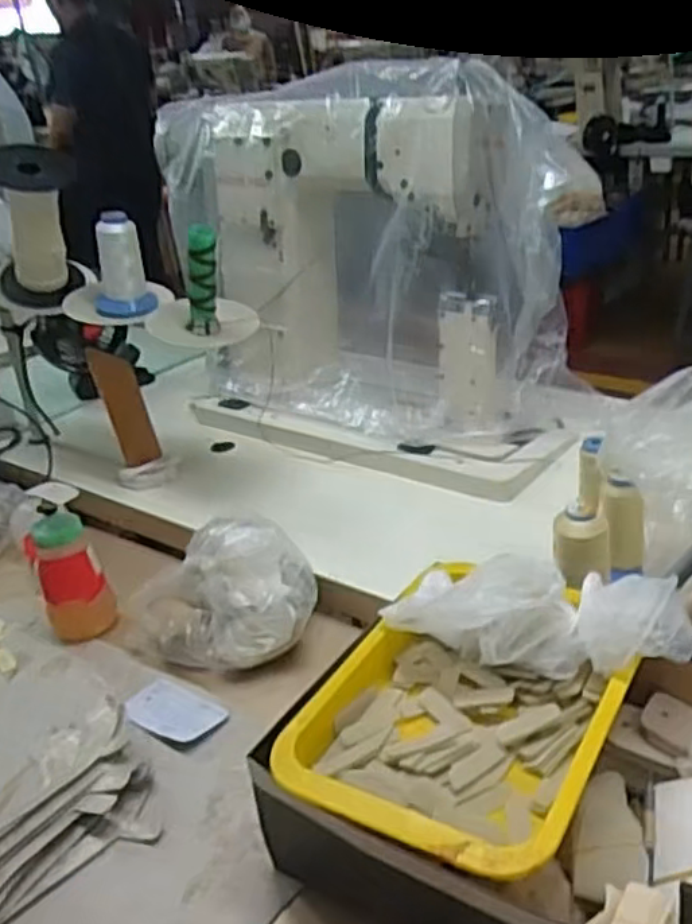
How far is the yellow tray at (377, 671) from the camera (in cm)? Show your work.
Opposite edges: (287, 722), (564, 839)
True size ~ 21.5 cm
Size in the image = sqrt((564 - 287)**2 + (839 - 722)**2) = 301 px
Focal length ~ 830 px
Distance from the camera = focal length * true size / size in the image = 830 * 21.5 / 301 = 59.3 cm
